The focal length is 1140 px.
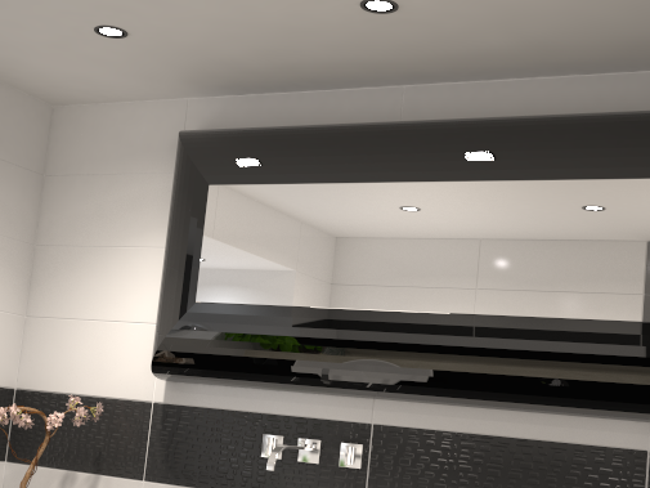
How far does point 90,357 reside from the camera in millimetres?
4187

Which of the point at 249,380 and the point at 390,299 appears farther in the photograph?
the point at 249,380

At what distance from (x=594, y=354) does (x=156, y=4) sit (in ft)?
5.20

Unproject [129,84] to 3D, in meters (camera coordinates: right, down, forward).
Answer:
(-0.71, -0.58, 4.12)

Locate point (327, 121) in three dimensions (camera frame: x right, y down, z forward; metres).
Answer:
(0.01, -0.42, 3.94)

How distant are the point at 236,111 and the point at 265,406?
3.51 ft

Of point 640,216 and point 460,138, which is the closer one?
point 640,216

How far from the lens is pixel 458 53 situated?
349 centimetres

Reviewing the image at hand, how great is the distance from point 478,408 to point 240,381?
80 cm

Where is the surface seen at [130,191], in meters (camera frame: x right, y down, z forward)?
(-0.73, -0.20, 4.25)

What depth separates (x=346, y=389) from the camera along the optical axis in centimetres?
358

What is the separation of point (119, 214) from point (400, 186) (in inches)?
50.1

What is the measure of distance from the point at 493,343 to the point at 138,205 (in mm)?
1576

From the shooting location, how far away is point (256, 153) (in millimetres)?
3750

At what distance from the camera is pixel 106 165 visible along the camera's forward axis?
4.33 m

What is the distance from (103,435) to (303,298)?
1.06 metres

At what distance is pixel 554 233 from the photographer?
324 cm

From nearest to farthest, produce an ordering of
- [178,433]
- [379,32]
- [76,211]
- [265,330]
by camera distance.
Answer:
[379,32]
[265,330]
[178,433]
[76,211]

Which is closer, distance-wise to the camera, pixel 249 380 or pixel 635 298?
pixel 635 298

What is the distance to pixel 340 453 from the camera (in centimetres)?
366

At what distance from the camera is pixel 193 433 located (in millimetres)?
3931

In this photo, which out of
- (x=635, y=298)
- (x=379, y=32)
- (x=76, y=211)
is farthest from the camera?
(x=76, y=211)

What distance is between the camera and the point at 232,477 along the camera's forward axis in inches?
151
